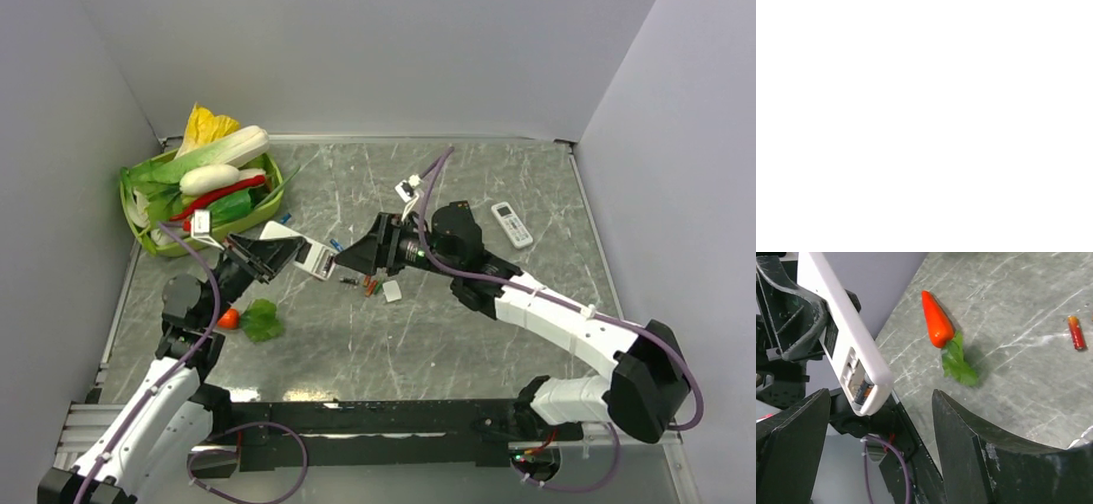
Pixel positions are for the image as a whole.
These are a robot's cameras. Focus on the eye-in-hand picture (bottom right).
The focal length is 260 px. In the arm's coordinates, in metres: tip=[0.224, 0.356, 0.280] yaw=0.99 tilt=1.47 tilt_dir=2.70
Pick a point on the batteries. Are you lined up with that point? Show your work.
Batteries: at (1074, 333)
Going straight down, the gripper lands at: (880, 394)
Gap right in the picture ≈ 0.049 m
Gap up in the picture ≈ 0.131 m
Picture right, in the arm's axes = (cos(yaw), sin(yaw)) = (cos(0.99), sin(0.99)) = (0.549, 0.836)
Picture up, in the arm's axes = (-sin(yaw), cos(yaw)) = (-0.836, 0.549)
Move = gap right * picture right + gap up * picture up = 0.049 * (0.549, 0.836) + 0.131 * (-0.836, 0.549) = (-0.083, 0.113) m
New position = tip + move = (0.224, 0.356) + (-0.083, 0.113) = (0.141, 0.469) m
Length of the move = sqrt((-0.083)^2 + 0.113^2) = 0.140 m
Lined up (within 0.02 m)? 0.140 >= 0.02, so no
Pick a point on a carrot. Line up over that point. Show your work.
Carrot: at (937, 321)
Going straight down, the gripper lands at: (880, 394)
Gap right in the picture ≈ -0.136 m, after correcting for the viewing angle (in raw pixels, the point is right of the landing spot)
Gap up in the picture ≈ 0.251 m
Picture right, in the arm's axes = (cos(yaw), sin(yaw)) = (cos(0.99), sin(0.99)) = (0.549, 0.836)
Picture up, in the arm's axes = (-sin(yaw), cos(yaw)) = (-0.836, 0.549)
Move = gap right * picture right + gap up * picture up = -0.136 * (0.549, 0.836) + 0.251 * (-0.836, 0.549) = (-0.284, 0.024) m
New position = tip + move = (0.224, 0.356) + (-0.284, 0.024) = (-0.060, 0.380) m
Length of the move = sqrt((-0.284)^2 + 0.024^2) = 0.285 m
Lined up already (within 0.02 m)? 0.285 >= 0.02, so no
